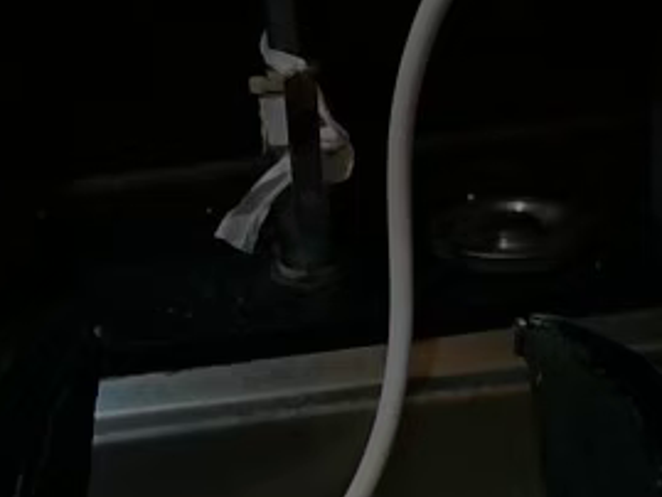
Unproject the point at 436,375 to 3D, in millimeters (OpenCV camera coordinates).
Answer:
(48, 58, 468)

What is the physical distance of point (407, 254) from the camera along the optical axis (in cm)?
45.1

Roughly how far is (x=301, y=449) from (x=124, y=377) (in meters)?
0.089

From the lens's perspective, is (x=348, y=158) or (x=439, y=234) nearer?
(x=348, y=158)

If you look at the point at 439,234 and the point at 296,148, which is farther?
the point at 439,234

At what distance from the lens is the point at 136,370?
0.468 meters

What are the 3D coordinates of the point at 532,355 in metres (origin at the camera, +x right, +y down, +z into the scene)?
(0.021, 0.011, 0.107)

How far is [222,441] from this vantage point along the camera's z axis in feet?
1.521

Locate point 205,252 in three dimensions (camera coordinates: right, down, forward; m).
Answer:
(-0.069, 0.002, 0.542)

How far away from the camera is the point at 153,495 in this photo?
467 millimetres

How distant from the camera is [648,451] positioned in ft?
0.274

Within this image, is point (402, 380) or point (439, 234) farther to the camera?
point (439, 234)

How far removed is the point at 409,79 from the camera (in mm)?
408

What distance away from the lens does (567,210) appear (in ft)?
1.744

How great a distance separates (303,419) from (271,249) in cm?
10.2

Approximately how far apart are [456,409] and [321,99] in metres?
0.155

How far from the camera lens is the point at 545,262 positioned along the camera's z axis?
0.501 m

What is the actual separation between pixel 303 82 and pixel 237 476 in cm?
18.6

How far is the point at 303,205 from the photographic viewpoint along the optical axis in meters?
0.440

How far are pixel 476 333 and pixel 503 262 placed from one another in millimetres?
44

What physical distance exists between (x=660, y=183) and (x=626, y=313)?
0.084 metres
